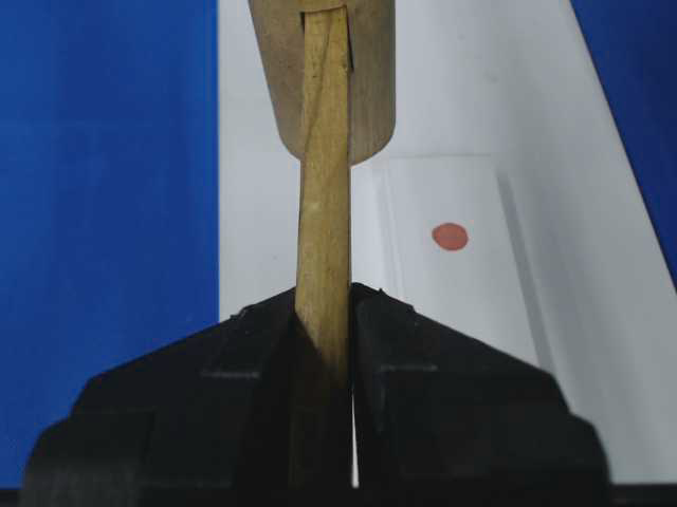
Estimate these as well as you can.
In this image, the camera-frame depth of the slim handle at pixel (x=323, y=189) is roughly 13.2 centimetres.
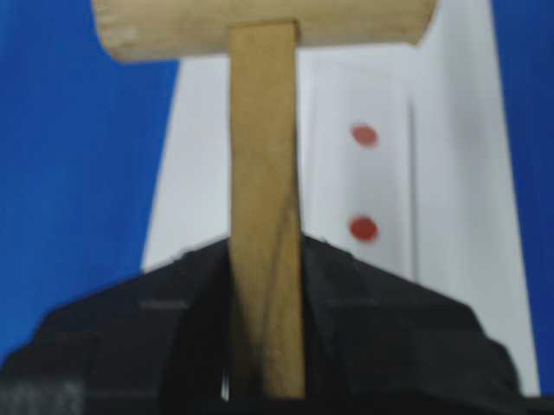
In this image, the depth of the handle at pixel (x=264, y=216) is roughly 12.6 centimetres.
